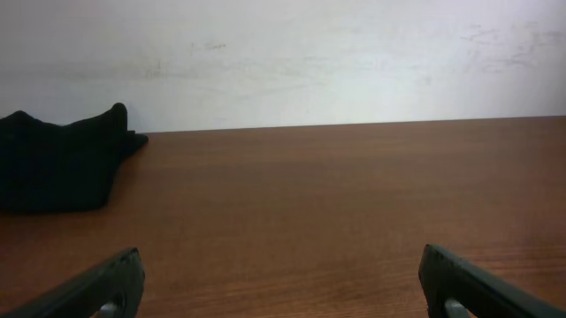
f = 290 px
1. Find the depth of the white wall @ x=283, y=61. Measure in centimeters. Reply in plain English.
In camera coordinates, the white wall @ x=283, y=61 has a depth of 58.5 centimeters.
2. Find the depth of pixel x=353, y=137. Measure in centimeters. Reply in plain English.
In camera coordinates, pixel x=353, y=137 has a depth of 61.5 centimeters.
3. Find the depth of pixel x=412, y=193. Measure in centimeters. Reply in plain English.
In camera coordinates, pixel x=412, y=193 has a depth of 44.0 centimeters.
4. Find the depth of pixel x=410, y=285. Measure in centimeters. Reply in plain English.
In camera coordinates, pixel x=410, y=285 has a depth of 29.5 centimeters.
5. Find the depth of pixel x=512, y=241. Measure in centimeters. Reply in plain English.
In camera coordinates, pixel x=512, y=241 has a depth of 35.0 centimeters.
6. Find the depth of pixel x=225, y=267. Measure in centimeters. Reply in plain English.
In camera coordinates, pixel x=225, y=267 has a depth of 31.7 centimeters.
